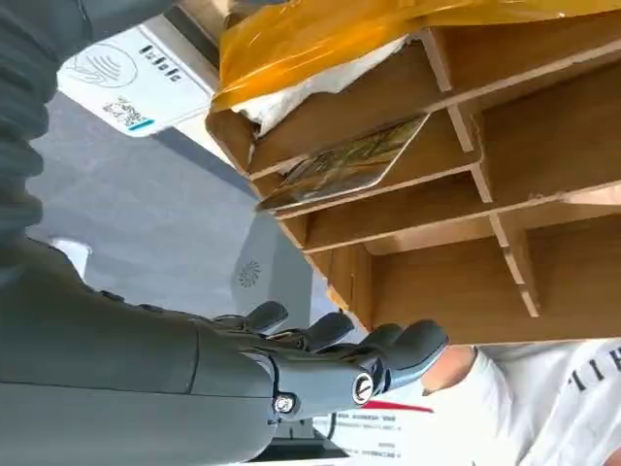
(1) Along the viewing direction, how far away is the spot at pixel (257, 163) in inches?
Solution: 7.8
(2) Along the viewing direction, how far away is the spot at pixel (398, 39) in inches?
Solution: 5.8
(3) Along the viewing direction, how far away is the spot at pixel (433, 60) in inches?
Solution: 5.5
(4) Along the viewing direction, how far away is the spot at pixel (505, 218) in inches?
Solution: 7.3
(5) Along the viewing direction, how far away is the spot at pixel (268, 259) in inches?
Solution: 52.3
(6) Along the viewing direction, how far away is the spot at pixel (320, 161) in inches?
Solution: 6.7
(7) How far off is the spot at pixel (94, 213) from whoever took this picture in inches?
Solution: 89.3
